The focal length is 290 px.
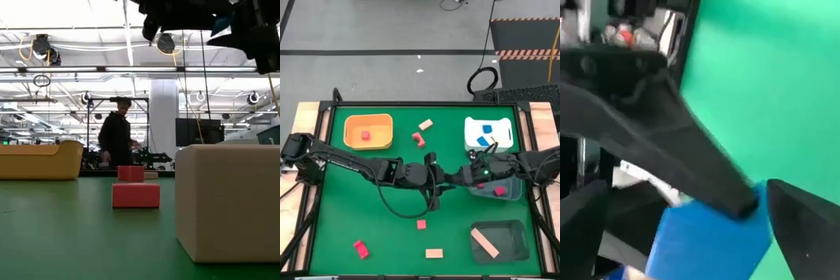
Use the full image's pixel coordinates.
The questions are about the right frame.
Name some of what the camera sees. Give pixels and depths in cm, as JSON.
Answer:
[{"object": "blue block", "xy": [707, 241], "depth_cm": 8.1}]

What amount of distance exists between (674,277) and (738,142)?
36.3cm

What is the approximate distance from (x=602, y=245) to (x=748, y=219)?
0.217 ft

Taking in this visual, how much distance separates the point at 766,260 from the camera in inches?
14.94

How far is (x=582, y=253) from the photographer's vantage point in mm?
78

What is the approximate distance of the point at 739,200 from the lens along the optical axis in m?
0.08

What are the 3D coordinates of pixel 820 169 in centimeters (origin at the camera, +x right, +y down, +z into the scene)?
(12.2, 3.1, 31.6)

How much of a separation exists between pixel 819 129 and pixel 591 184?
276 millimetres

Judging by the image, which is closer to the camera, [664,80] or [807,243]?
[807,243]

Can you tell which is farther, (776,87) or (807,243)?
(776,87)

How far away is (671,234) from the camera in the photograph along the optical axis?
79 mm

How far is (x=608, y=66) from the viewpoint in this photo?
10.2cm

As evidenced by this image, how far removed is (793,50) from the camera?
1.155 feet

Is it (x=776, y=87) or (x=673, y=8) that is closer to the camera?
(x=776, y=87)

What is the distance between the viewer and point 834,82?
306 mm

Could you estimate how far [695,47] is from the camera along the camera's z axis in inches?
22.48

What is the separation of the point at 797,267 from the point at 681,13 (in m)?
0.56

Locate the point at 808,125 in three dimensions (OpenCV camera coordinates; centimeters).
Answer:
(11.4, -1.6, 33.1)
